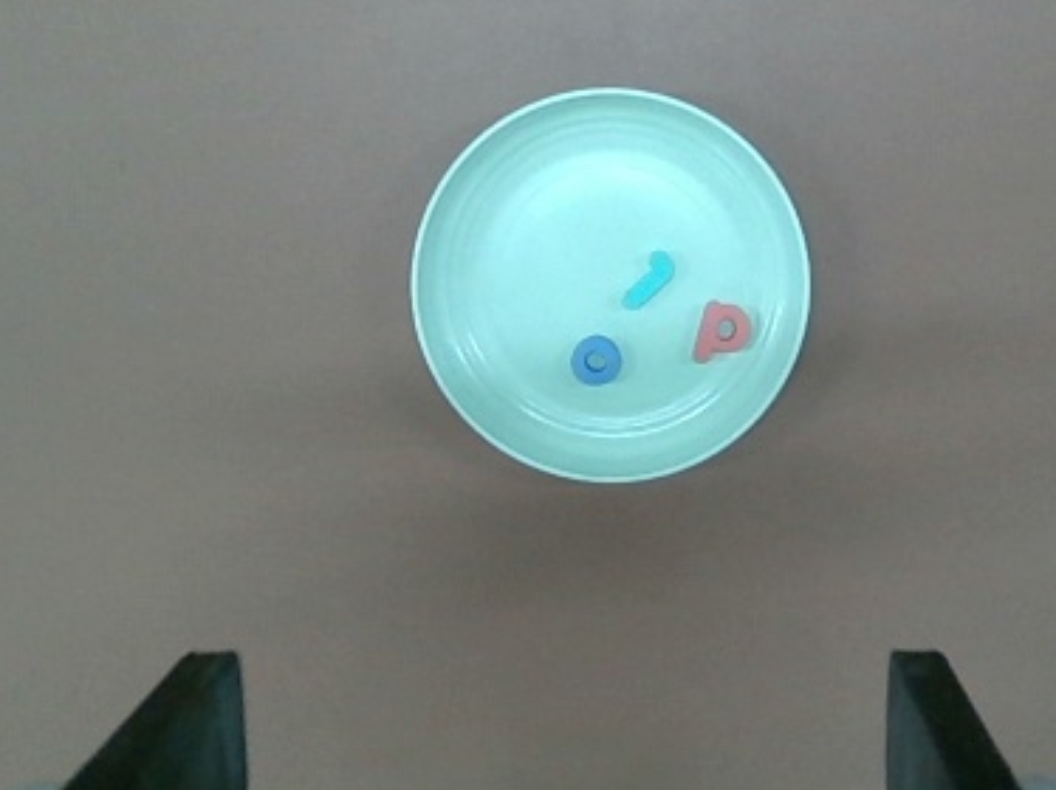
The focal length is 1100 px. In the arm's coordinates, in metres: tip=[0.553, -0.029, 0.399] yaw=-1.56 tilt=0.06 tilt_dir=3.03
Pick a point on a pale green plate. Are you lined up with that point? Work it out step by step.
Pale green plate: at (504, 410)
Spot straight below the gripper: (625, 266)
Gap right in the picture ~ -0.063 m
Gap up in the picture ~ -0.070 m
Picture right, in the arm's axes = (cos(yaw), sin(yaw)) = (cos(-1.56), sin(-1.56)) = (0.011, -1.000)
Picture up, in the arm's axes = (-sin(yaw), cos(yaw)) = (1.000, 0.011)
Move = gap right * picture right + gap up * picture up = -0.063 * (0.011, -1.000) + (-0.070) * (1.000, 0.011) = (-0.071, 0.062) m
Target = tip + move = (0.553, -0.029) + (-0.071, 0.062) = (0.482, 0.033) m
Distance to move = sqrt((-0.071)**2 + 0.062**2) = 0.094 m
Lined up (within 0.02 m)? 0.094 >= 0.02, so no
